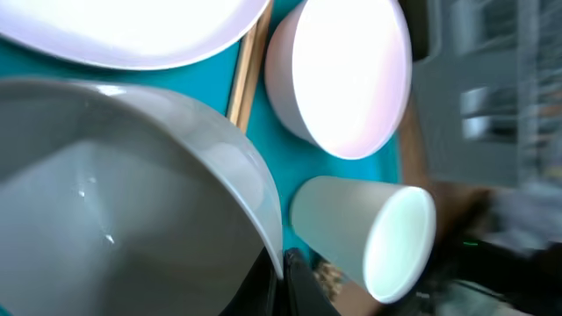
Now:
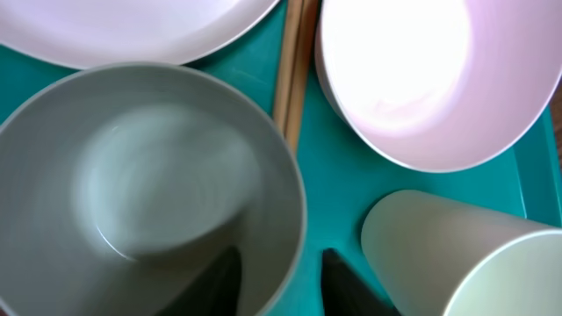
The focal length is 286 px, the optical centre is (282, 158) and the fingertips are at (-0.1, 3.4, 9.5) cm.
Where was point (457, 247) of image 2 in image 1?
[361, 206]
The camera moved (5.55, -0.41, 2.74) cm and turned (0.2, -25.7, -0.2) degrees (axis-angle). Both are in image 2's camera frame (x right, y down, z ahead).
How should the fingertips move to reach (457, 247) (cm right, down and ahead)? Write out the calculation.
Same point in image 1: (361, 206)
Lens distortion: small
Without the rotation = (361, 206) rotated by (-0.2, 25.7, 0.2) degrees = (532, 221)
Disparity in x = 532 − 457 = 75 px
Pixels from centre = 532 − 282 = 250 px
Depth = (focal length × move right − pixels from centre × move ahead) ÷ disparity = (286 × 5.55 − 250 × 2.74) ÷ 75 = (1587.3 − 685) ÷ 75 = 902.3 ÷ 75 = 12.0 cm
Right of the camera = (x − centre x) × depth ÷ focal length = (457 − 282) × 12.0 ÷ 286 = 7.3 cm
Down from the camera = (y − centre y) × depth ÷ focal length = (247 − 158) × 12.0 ÷ 286 = 3.7 cm
From the fingertips = (right, down, depth) − fingertips = (7.3, 3.7, 12.0) − (-0.1, 3.4, 9.5) = (7.4, 0.3, 2.5) cm
Between the fingers? no
